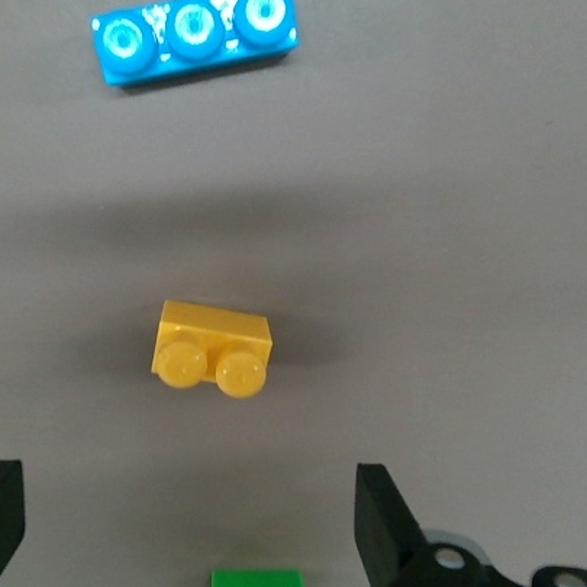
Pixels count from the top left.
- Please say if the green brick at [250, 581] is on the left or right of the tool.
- right
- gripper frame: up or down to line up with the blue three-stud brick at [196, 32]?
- up
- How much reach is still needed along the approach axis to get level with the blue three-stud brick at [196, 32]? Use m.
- ~0.10 metres
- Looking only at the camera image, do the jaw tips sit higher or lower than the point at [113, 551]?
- higher
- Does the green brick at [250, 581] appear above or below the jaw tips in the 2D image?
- below
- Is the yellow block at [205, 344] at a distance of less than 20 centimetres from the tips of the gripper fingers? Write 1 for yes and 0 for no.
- 1
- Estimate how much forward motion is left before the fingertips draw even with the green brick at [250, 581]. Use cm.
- ~21 centimetres
